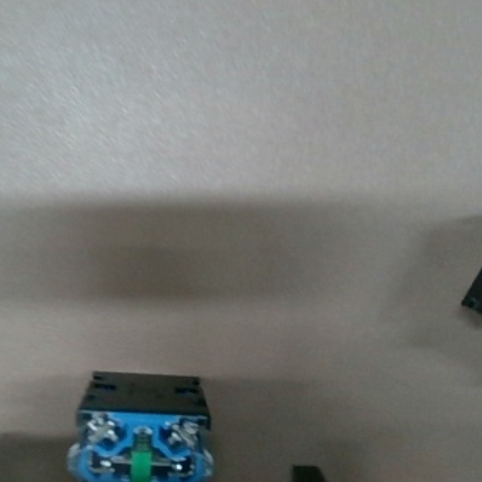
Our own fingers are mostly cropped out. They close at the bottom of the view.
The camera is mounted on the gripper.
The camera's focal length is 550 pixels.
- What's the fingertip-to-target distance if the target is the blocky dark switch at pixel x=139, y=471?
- My estimate: 1.0 in.
